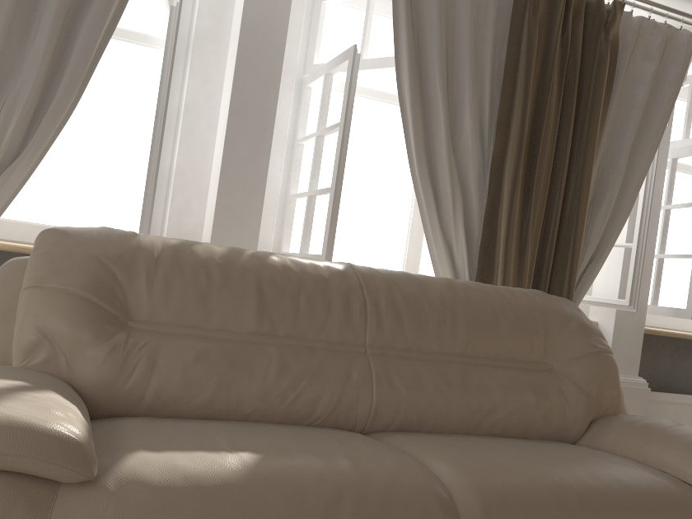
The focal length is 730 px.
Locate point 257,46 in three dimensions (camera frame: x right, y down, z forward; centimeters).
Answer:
(-37, -89, 305)

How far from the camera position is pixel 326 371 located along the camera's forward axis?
1.91 metres

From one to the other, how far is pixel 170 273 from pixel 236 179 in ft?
3.95

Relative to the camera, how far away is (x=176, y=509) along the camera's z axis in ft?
4.14

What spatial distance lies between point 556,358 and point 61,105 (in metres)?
1.82

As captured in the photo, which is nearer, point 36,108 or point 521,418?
point 521,418

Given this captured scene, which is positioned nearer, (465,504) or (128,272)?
(465,504)

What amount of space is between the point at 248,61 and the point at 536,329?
1.63 metres

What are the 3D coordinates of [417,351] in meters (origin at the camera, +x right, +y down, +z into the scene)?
(0.20, 0.26, 2.09)

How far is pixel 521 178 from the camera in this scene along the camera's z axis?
3.02 metres

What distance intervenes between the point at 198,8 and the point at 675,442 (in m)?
2.63

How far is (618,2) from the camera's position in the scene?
3180 millimetres

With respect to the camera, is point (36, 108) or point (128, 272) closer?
point (128, 272)

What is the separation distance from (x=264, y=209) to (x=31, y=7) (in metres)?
1.35

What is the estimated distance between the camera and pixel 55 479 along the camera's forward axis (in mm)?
1208

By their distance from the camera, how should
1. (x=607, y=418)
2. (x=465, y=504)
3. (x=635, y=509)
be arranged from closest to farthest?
(x=465, y=504)
(x=635, y=509)
(x=607, y=418)

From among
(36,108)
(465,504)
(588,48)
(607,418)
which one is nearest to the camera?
(465,504)

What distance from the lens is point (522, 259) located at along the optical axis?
2988mm

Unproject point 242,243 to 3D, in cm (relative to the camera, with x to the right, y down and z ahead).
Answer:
(-43, -7, 305)

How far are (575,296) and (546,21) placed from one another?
3.87 ft

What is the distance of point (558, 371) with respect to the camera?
7.40ft

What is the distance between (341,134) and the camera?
117 inches

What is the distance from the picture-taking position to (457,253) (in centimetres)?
302
